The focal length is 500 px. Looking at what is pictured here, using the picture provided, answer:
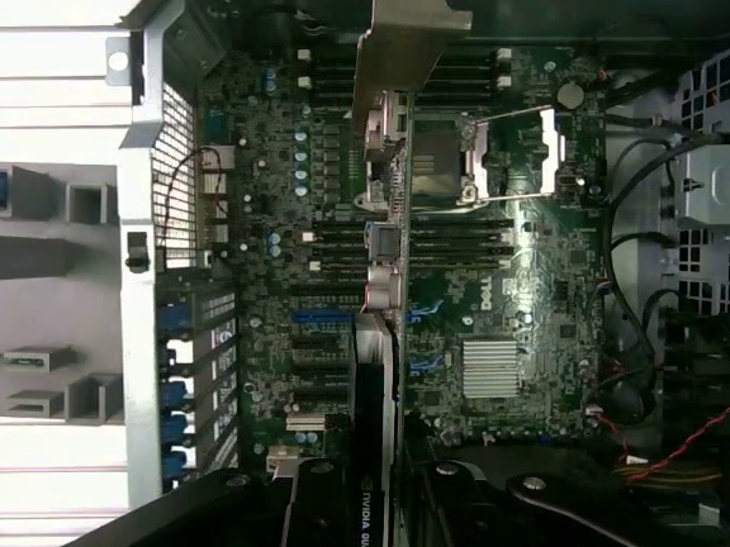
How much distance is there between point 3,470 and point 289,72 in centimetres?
40.3

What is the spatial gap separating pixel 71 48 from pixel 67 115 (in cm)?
5.4

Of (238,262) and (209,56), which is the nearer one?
(209,56)

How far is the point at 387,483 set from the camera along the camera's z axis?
0.425 ft

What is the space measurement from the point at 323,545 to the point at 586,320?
0.360 metres

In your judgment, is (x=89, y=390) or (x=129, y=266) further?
(x=89, y=390)

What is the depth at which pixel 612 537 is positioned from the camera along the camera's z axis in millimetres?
83

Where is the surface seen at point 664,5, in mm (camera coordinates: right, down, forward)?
(193, -173, 324)

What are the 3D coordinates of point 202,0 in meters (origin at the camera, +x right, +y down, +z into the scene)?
(-0.089, -0.150, 0.270)

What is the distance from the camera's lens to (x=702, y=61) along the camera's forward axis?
1.218 ft

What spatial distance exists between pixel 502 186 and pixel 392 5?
0.299 metres

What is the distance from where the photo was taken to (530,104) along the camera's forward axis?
0.383 metres

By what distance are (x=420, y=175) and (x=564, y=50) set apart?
0.146 metres

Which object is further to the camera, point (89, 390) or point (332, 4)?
point (89, 390)

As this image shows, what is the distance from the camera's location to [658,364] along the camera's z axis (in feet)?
1.236

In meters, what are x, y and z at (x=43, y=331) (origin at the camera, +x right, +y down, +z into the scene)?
(-0.261, 0.047, 0.395)

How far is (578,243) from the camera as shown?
38.8cm

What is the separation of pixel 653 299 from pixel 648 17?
19.8cm

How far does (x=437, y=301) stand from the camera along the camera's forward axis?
0.387 m

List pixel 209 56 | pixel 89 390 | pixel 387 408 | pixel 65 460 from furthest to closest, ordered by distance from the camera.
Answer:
pixel 65 460
pixel 89 390
pixel 209 56
pixel 387 408

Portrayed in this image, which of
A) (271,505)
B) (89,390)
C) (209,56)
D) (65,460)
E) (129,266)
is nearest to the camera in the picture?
(271,505)

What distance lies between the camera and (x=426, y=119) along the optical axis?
38.2cm

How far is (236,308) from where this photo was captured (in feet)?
1.238
